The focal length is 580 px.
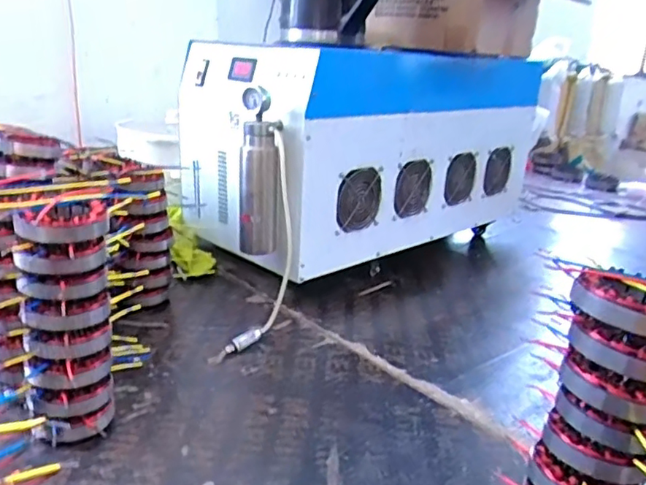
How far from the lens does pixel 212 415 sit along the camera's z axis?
69.8 cm

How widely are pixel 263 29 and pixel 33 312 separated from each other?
129.5 cm

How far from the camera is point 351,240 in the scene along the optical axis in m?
1.037

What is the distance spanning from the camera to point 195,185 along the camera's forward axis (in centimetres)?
113.2

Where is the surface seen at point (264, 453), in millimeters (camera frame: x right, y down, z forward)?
(-64, 232, 639)

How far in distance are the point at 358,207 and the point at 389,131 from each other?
0.476ft

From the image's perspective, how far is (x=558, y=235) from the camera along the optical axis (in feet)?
5.227

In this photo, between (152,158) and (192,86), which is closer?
(192,86)

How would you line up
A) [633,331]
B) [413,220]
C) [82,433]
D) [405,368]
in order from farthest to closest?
1. [413,220]
2. [405,368]
3. [82,433]
4. [633,331]

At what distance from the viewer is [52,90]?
141.2cm

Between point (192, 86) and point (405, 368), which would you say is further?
point (192, 86)

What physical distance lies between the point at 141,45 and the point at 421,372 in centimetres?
157.7

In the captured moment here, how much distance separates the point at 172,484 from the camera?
584 mm

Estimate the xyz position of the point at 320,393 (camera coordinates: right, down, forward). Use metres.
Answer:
(-0.003, 0.193, 0.747)

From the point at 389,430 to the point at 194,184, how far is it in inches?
25.52

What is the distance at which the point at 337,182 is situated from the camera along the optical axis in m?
0.984

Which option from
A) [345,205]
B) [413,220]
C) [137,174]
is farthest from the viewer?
[413,220]

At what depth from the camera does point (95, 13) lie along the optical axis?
194.2 cm

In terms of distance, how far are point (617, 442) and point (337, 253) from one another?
62.0 cm

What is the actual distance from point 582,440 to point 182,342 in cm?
57.0

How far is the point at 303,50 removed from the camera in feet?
3.017

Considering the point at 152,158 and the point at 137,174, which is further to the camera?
the point at 152,158

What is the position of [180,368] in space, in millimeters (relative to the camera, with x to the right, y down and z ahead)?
(-193, 170, 788)
